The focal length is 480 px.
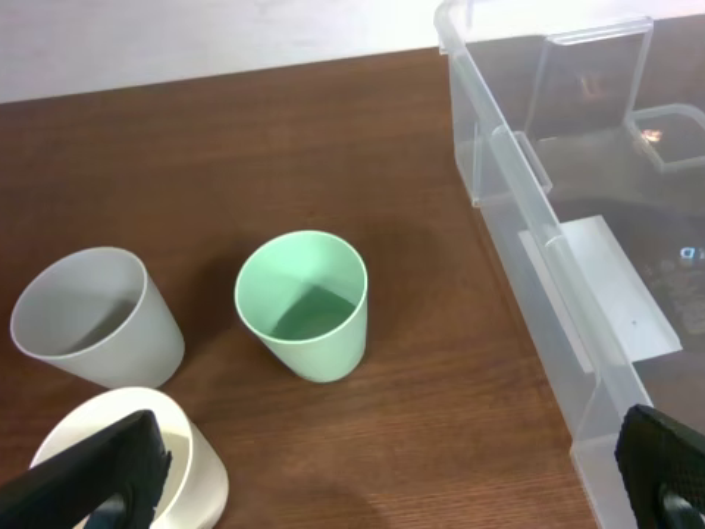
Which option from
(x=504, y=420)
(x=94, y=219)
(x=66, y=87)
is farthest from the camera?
(x=66, y=87)

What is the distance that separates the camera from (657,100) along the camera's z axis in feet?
1.388

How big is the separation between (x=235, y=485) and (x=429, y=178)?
28.9 cm

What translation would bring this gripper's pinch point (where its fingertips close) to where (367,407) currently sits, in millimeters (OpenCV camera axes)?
(3, 61, 220)

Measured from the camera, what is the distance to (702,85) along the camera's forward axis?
0.412 meters

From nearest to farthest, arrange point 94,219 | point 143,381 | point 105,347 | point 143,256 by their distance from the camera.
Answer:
point 105,347
point 143,381
point 143,256
point 94,219

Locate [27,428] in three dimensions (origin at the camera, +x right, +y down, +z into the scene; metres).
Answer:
(-0.220, 0.112, 0.343)

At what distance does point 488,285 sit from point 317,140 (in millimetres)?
232

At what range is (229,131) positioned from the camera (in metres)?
0.508

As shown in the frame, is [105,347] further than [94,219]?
No

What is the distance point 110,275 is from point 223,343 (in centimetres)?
8.8

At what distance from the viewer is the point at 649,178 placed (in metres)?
0.394

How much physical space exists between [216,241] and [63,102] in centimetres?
31.7

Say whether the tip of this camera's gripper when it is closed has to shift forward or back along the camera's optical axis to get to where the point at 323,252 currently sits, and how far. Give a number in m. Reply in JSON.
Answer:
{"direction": "forward", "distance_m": 0.212}

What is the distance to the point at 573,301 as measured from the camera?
7.83 inches

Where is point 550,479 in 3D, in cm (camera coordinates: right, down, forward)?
(11.7, 12.8, 27.2)

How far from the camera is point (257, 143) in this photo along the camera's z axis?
49.1 centimetres

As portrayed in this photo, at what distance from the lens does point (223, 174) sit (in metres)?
0.469

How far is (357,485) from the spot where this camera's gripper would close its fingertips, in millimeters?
218

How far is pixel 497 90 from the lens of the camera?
401 mm

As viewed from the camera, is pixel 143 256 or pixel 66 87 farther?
pixel 66 87

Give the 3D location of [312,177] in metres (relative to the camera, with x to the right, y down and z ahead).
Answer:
(-0.037, -0.082, 0.452)

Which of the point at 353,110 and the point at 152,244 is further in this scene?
the point at 353,110

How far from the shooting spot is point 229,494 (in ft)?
0.973

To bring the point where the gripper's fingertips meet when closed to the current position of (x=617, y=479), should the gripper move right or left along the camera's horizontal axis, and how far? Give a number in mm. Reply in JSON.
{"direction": "right", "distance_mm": 126}

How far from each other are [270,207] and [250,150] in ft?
0.280

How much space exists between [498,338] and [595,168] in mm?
197
